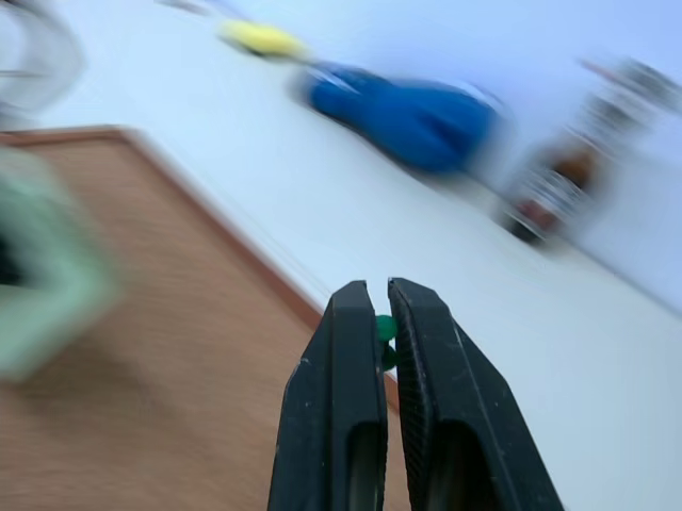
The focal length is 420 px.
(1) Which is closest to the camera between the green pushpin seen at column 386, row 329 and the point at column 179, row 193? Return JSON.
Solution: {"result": "green pushpin seen at column 386, row 329"}
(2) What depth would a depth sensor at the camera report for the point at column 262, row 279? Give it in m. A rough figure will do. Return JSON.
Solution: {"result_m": 0.29}
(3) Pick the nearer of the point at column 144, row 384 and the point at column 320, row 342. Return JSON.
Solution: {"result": "point at column 320, row 342"}
